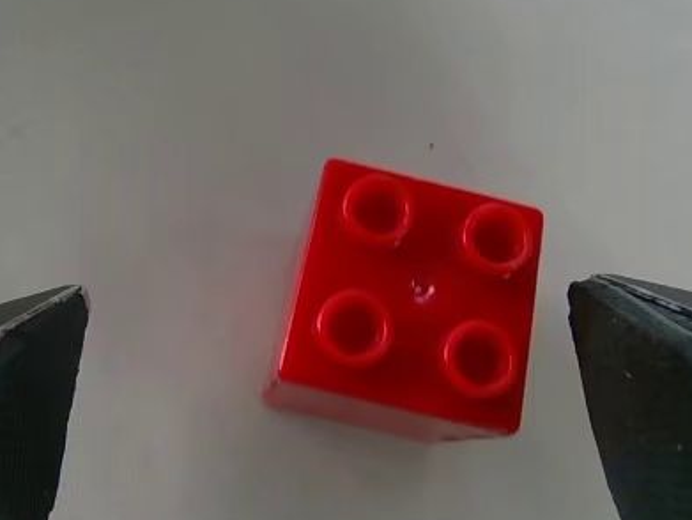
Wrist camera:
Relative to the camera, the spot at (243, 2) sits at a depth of 137 mm.
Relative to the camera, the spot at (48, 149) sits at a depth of 121 mm.
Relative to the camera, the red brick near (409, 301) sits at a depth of 95 mm.
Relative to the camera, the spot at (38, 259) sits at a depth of 114 mm.
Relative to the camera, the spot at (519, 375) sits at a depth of 95 mm.
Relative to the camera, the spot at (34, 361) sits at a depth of 78 mm.
